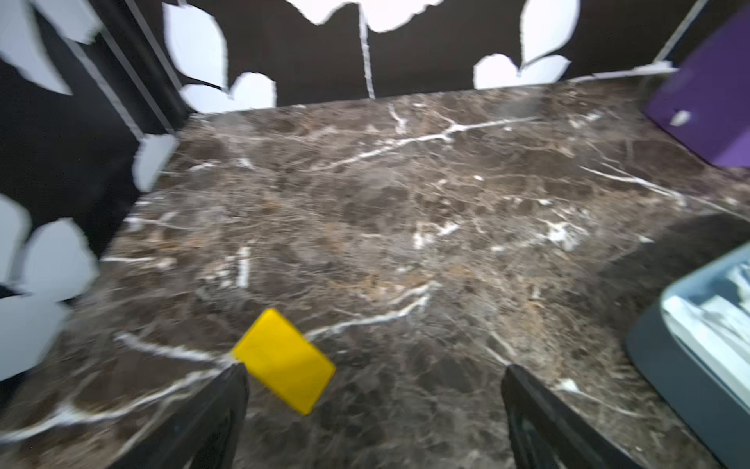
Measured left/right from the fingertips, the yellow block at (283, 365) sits 0.048 meters to the left.
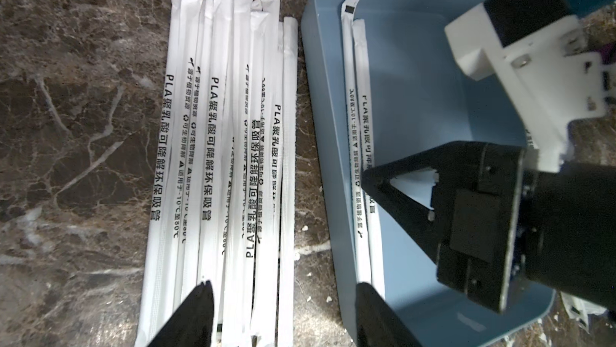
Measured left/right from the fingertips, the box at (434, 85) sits 0.149 meters to the right.
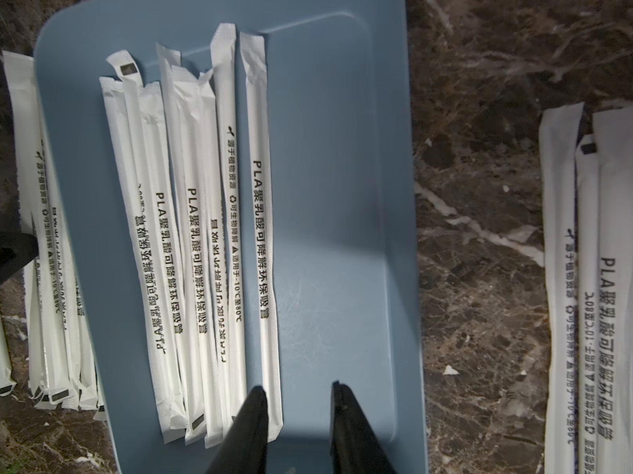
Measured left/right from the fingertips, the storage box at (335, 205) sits 0.022 meters to the right.
